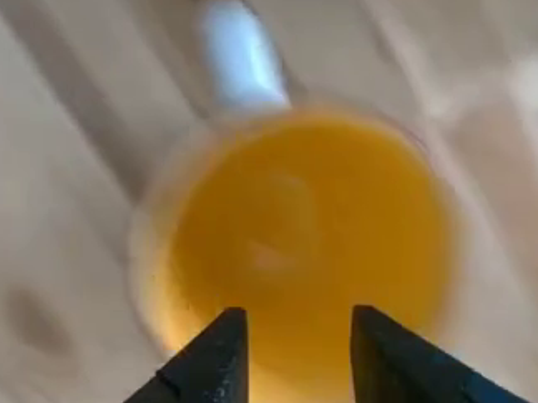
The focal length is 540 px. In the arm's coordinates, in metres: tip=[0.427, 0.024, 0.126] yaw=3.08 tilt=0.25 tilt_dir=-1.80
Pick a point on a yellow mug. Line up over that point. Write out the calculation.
Yellow mug: at (296, 223)
Going straight down, the gripper lands at: (285, 291)
Offset right in the picture ≈ 0.003 m
Offset up in the picture ≈ 0.019 m
Picture right, in the arm's axes = (cos(yaw), sin(yaw)) = (cos(3.08), sin(3.08)) = (-0.998, 0.062)
Picture up, in the arm's axes = (-sin(yaw), cos(yaw)) = (-0.062, -0.998)
Move = offset right × picture right + offset up × picture up = 0.003 × (-0.998, 0.062) + 0.019 × (-0.062, -0.998) = (-0.004, -0.019) m
New position = tip + move = (0.427, 0.024) + (-0.004, -0.019) = (0.423, 0.005) m
Length of the move = √((-0.004)² + (-0.019)²) = 0.019 m
Lined up before the move (within 0.02 m)? 0.019 < 0.02, so yes
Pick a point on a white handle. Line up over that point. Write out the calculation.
White handle: at (239, 52)
Going straight down, the gripper lands at: (285, 291)
Offset right in the picture ≈ -0.011 m
Offset up in the picture ≈ 0.083 m
Picture right, in the arm's axes = (cos(yaw), sin(yaw)) = (cos(3.08), sin(3.08)) = (-0.998, 0.062)
Picture up, in the arm's axes = (-sin(yaw), cos(yaw)) = (-0.062, -0.998)
Move = offset right × picture right + offset up × picture up = -0.011 × (-0.998, 0.062) + 0.083 × (-0.062, -0.998) = (0.006, -0.084) m
New position = tip + move = (0.427, 0.024) + (0.006, -0.084) = (0.433, -0.060) m
Length of the move = √(0.006² + (-0.084)²) = 0.084 m
Lined up before the move (within 0.02 m)? 0.084 ≥ 0.02, so no
